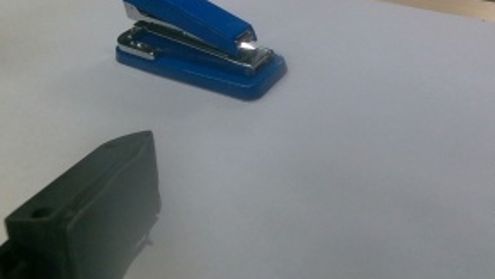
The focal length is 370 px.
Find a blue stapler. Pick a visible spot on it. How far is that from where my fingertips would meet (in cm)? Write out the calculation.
Where the fingertips would meet: at (323, 141), depth ≈ 11.2 cm
Blue stapler: at (189, 43), depth ≈ 26.0 cm
Ahead = object depth - fingertip depth = 26.0 - 11.2 = 14.8 cm
Right of the fingertips ≈ -8.2 cm
Down from the fingertips ≈ -6.0 cm
Distance = √(ahead² + right² + down²) = √(14.8² + (-8.2)² + (-6.0)²) = 18.0 cm
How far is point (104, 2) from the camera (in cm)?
37.8
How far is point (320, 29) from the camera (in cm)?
32.0
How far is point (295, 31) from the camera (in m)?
0.319
